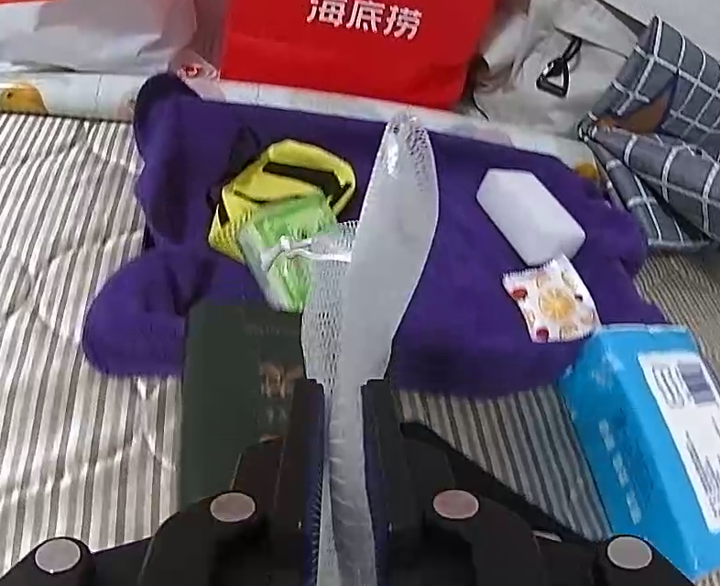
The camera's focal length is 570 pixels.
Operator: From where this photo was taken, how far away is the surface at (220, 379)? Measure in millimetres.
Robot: In this image, the depth of the surface at (220, 379) is roughly 218 millimetres.
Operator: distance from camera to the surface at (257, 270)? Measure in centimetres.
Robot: The surface at (257, 270) appears at a camera distance of 29.8 centimetres.
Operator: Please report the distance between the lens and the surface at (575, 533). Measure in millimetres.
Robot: The depth of the surface at (575, 533) is 277 millimetres.
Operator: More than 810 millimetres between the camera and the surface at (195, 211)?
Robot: no
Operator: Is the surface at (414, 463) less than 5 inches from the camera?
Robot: yes
